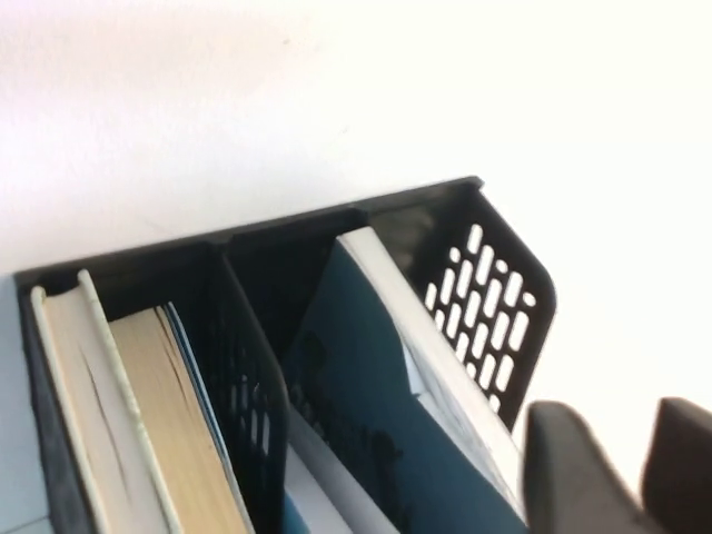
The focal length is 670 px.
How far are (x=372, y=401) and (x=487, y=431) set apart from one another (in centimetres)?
7.1

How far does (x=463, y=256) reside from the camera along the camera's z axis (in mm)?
401

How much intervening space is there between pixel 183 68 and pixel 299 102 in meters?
0.053

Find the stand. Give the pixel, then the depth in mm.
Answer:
[490, 278], 390 mm

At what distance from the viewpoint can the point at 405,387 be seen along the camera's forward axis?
30.7cm

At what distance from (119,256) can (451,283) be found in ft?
0.692

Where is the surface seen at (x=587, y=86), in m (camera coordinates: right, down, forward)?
(0.126, -0.101, 0.361)

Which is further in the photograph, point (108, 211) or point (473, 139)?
point (473, 139)

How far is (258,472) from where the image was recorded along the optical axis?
309 mm

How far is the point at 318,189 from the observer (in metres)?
0.312

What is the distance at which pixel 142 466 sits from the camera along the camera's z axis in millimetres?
226

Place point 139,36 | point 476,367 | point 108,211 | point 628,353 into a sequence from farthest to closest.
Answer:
1. point 628,353
2. point 476,367
3. point 108,211
4. point 139,36

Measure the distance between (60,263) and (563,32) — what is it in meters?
0.242

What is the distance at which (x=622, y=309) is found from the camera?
0.735 meters

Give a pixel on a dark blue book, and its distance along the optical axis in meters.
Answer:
(367, 401), 0.341 meters

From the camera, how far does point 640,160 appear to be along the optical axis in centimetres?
47.2

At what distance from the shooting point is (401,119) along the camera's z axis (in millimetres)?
303

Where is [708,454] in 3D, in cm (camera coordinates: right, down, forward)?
(5.0, 2.5, 9.6)
